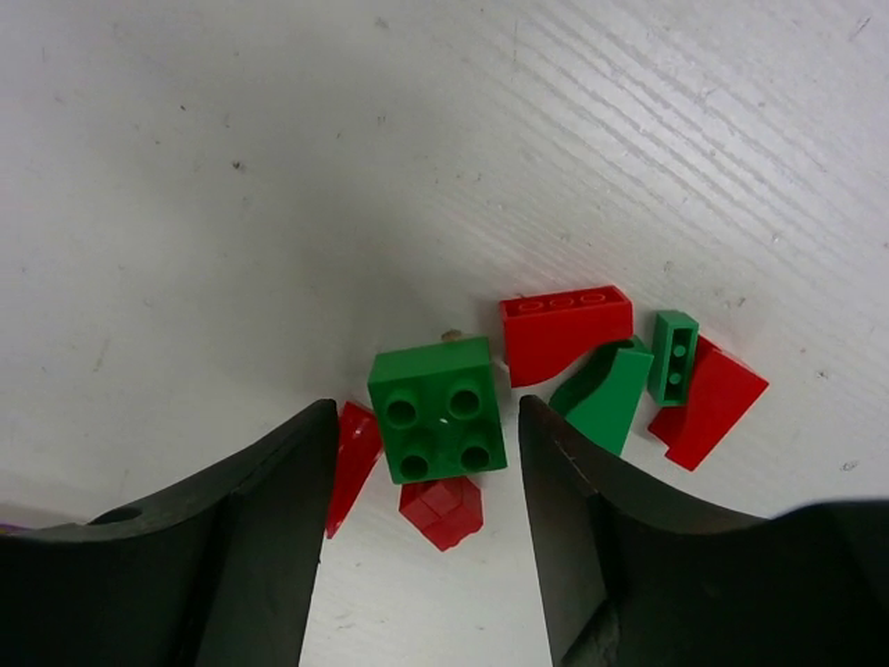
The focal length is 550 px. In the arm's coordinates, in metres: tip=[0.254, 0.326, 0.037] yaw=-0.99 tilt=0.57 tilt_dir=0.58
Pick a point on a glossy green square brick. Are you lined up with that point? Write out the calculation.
Glossy green square brick: at (434, 406)
Going straight down, the gripper lands at: (428, 408)
Offset right in the picture ≈ 0.002 m
Offset up in the picture ≈ 0.006 m
Picture right, in the arm's axes = (cos(yaw), sin(yaw)) = (cos(-0.99), sin(-0.99)) = (0.549, -0.836)
Picture up, in the arm's axes = (-sin(yaw), cos(yaw)) = (0.836, 0.549)
Move = offset right × picture right + offset up × picture up = 0.002 × (0.549, -0.836) + 0.006 × (0.836, 0.549) = (0.006, 0.002) m
New position = tip + move = (0.254, 0.326) + (0.006, 0.002) = (0.260, 0.328) m
Distance to move = √(0.006² + 0.002²) = 0.006 m
Lined up (within 0.02 m)? 0.006 < 0.02, so yes
